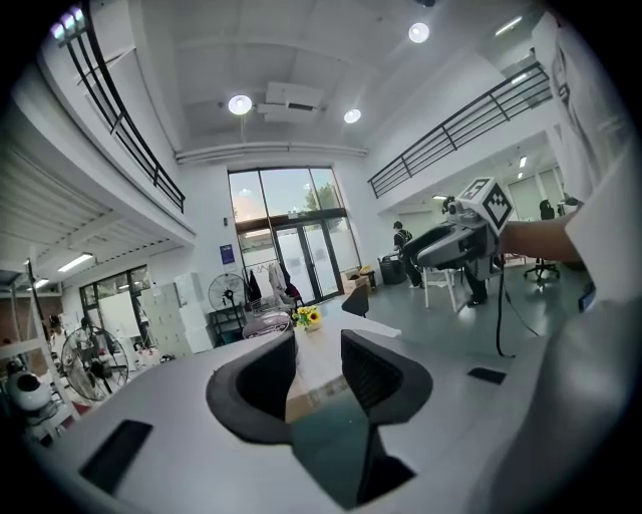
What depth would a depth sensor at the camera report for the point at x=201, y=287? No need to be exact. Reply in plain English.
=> 3.1 metres or so.
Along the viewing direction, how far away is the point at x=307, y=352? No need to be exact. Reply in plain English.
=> 0.8 metres, roughly.
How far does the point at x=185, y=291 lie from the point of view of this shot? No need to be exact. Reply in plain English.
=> That's 2.6 metres.
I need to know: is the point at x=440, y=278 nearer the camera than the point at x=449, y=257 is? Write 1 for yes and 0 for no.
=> 0
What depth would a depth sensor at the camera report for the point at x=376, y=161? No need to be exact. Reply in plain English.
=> Estimated at 4.8 metres.
